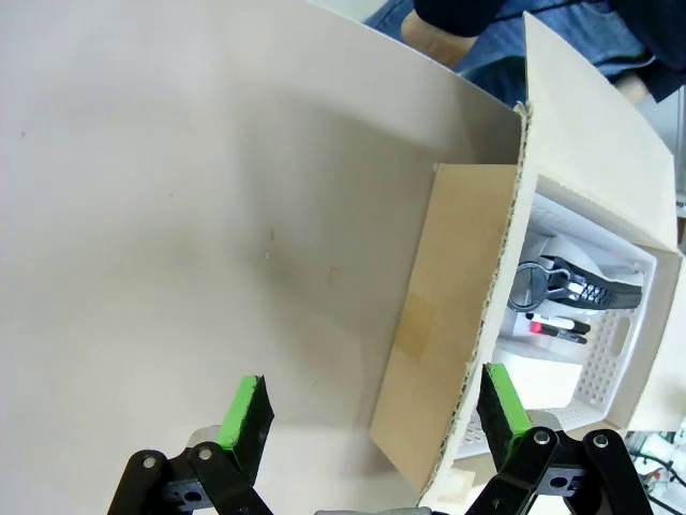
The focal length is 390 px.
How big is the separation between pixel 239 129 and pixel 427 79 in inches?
5.72

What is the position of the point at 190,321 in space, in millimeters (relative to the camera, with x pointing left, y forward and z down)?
(103, 247, 39)

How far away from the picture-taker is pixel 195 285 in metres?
0.244

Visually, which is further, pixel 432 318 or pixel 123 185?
pixel 432 318

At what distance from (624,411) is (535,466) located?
45.9 cm

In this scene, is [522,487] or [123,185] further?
[123,185]

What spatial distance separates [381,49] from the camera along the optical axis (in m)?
0.255

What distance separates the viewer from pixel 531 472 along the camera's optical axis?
0.077 metres

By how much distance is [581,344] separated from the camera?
397mm

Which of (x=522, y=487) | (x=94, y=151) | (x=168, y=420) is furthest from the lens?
(x=168, y=420)

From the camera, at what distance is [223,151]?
23.6 cm

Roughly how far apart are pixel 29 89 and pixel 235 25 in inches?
6.01

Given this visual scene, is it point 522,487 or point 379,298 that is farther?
point 379,298

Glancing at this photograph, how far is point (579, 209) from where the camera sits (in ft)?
0.897

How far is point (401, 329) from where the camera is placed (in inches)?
11.49

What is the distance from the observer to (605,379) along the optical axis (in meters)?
0.401

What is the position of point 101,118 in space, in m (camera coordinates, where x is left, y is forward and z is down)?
(0.157, 0.206, -0.094)

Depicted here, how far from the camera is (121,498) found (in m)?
0.073

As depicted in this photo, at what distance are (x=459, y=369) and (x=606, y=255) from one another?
0.848 ft

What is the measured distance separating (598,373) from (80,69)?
60.7 cm

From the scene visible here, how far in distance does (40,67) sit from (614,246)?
0.521m

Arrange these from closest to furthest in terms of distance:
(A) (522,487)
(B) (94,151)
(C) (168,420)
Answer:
(A) (522,487) < (B) (94,151) < (C) (168,420)

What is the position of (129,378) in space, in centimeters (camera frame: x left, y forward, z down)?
(15.2, 23.9, 8.1)
